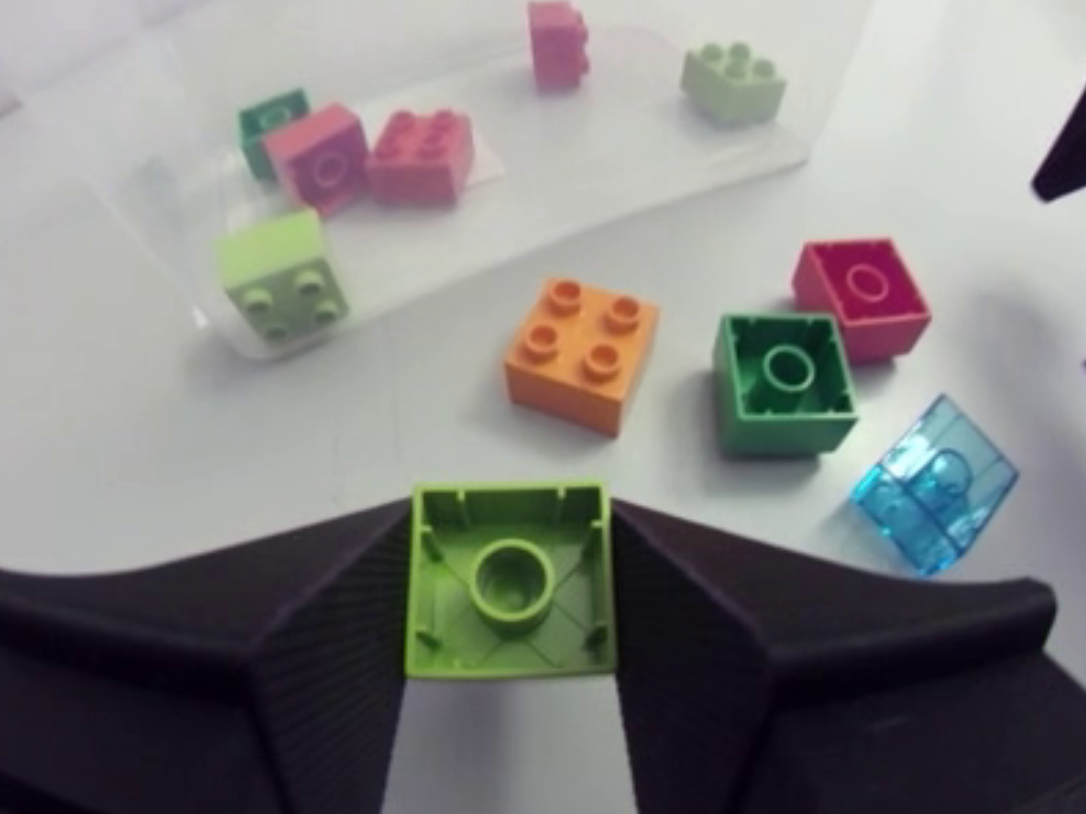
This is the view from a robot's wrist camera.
Query: Which thirds line would the container at x=166, y=9 have to cross the centre of the frame to reach: right or left? Format: JSON
Result: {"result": "right"}
Query: Viewed upside down, would the orange brick at x=581, y=342 look lower in the photo than the green brick at x=510, y=556? Format: JSON
Result: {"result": "yes"}
Query: When adding a border on one side to centre the container at x=166, y=9, which side is left without a border, left or right? Format: JSON
Result: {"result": "right"}
